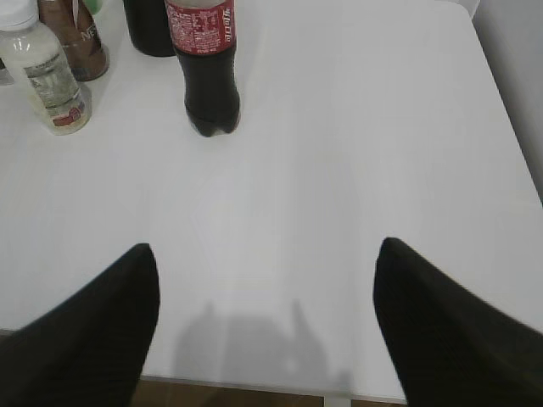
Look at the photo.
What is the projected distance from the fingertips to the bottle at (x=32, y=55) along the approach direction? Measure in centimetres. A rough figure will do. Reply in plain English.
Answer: The bottle at (x=32, y=55) lies ahead of the gripper tips, along the gripper axis, by 29 centimetres.
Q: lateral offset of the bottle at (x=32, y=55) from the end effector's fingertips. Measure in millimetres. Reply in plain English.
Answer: The horizontal offset in the image from the tool tip to the bottle at (x=32, y=55) is 204 millimetres to the left.
